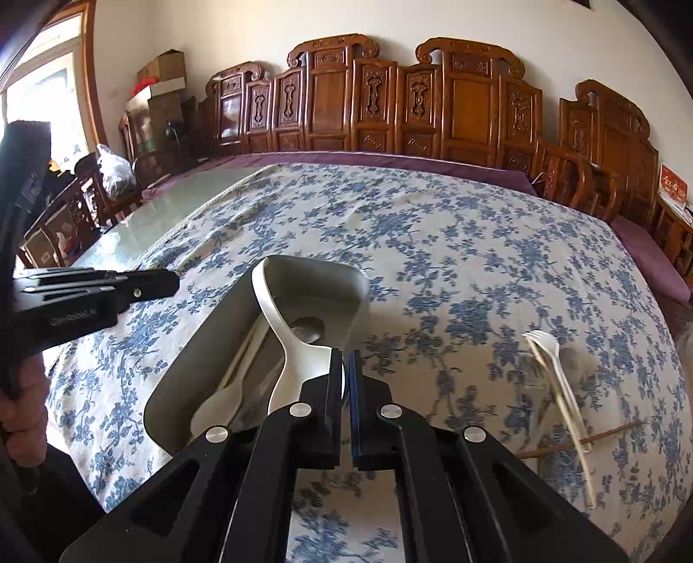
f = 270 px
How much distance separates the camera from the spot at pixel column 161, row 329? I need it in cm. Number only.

27.2

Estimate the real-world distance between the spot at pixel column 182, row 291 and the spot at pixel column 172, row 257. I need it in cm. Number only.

11.2

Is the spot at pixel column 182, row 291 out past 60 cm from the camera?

no

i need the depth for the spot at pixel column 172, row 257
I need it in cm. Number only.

38.6

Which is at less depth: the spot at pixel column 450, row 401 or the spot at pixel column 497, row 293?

spot at pixel column 450, row 401

